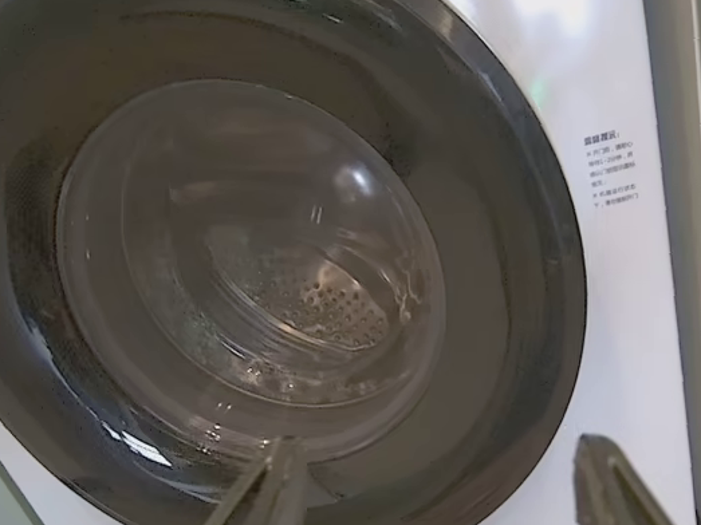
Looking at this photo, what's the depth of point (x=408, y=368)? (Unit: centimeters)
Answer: 51.4 cm
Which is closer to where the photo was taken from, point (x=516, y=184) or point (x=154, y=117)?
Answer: point (x=516, y=184)
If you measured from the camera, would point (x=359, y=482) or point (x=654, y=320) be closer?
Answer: point (x=654, y=320)
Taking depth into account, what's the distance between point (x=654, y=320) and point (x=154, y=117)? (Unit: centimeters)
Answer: 38.4 cm
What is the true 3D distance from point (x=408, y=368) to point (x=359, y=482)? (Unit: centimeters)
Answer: 10.8 cm
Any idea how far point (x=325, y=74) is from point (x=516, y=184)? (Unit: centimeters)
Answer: 14.2 cm
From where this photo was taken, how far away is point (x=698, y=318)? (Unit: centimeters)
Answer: 46.9 cm
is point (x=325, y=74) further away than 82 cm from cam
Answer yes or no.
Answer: no
